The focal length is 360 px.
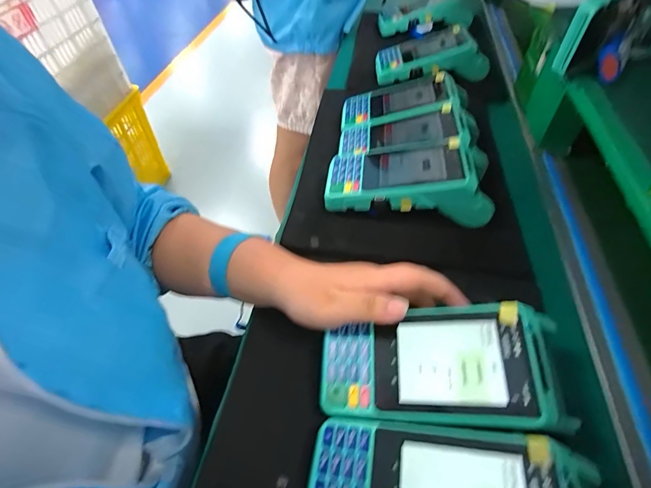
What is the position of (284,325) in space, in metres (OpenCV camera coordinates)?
(-0.035, 0.070, 0.310)

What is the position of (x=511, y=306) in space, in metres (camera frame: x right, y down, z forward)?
(0.126, 0.043, 0.250)

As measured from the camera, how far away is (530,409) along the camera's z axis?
8.66 inches

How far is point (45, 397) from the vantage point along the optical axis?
15.1 centimetres

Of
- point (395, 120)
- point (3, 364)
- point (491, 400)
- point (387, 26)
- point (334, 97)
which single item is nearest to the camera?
point (3, 364)

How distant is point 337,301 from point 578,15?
14.63 inches

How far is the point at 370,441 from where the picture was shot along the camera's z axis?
23.5 cm

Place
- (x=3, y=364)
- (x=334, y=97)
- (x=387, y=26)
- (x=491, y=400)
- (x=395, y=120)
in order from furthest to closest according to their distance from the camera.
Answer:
(x=387, y=26) > (x=334, y=97) > (x=395, y=120) > (x=491, y=400) > (x=3, y=364)

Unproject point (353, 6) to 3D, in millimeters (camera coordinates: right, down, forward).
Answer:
(54, -458, 701)

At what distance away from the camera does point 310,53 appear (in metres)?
0.757

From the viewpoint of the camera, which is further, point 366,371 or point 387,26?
point 387,26

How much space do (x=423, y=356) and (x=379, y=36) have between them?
2.309 ft

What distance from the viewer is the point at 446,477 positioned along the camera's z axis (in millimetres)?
212

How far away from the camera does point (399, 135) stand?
0.441m

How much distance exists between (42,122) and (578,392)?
0.424 meters

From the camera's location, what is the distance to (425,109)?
0.453m

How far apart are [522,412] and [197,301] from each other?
643mm

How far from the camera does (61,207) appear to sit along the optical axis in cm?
21.2

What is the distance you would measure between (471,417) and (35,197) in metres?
0.286

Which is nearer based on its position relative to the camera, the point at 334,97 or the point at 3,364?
the point at 3,364

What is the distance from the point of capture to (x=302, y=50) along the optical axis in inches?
29.51

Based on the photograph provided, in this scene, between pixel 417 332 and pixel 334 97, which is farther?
pixel 334 97

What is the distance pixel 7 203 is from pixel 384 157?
1.084ft
